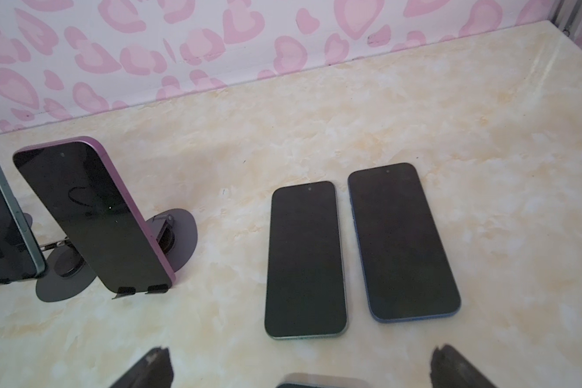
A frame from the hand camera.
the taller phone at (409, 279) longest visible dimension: 14.4 cm
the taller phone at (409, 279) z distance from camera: 24.4 cm
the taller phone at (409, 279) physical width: 7.1 cm
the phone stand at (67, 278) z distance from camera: 32.5 cm
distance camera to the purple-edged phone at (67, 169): 21.5 cm
